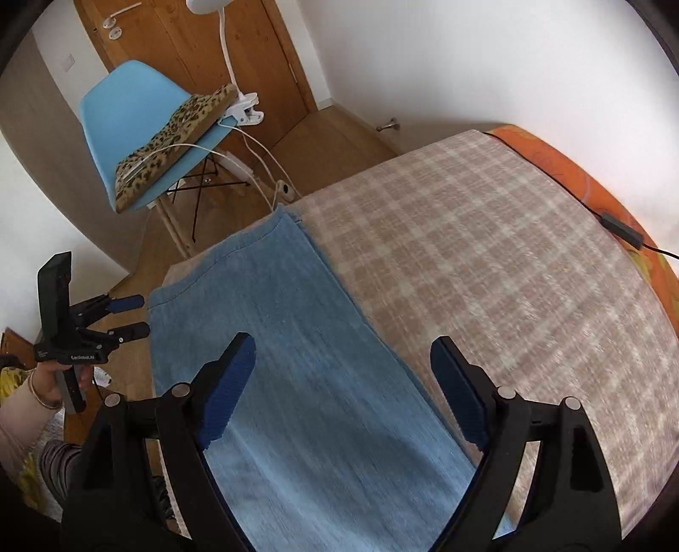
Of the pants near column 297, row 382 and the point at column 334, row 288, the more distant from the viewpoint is the point at column 334, row 288.
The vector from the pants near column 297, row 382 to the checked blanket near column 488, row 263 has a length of 18.4 cm.
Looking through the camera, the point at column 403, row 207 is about 26.4 cm away.
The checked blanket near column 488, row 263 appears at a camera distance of 20.1 cm.
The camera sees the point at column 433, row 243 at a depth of 22.9 cm.
